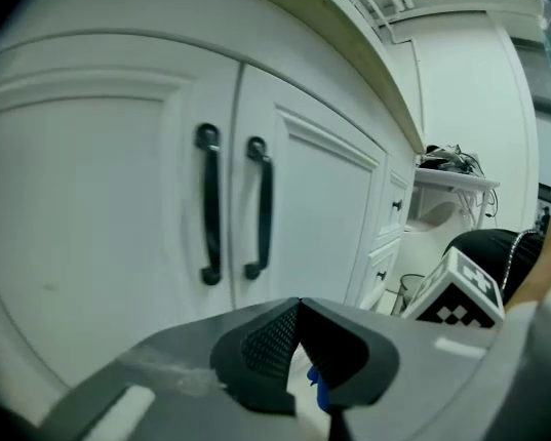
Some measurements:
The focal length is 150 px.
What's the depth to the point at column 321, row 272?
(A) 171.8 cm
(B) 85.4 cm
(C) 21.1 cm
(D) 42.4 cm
(C)

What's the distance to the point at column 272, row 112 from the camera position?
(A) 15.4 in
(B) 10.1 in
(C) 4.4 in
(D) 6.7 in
(C)

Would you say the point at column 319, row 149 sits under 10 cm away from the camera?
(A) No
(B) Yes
(A)

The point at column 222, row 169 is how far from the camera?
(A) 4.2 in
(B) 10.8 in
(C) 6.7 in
(A)

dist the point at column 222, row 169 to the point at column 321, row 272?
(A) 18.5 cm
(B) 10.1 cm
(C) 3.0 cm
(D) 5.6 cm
(A)

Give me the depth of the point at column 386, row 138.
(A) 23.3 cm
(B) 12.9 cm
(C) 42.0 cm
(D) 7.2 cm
(A)

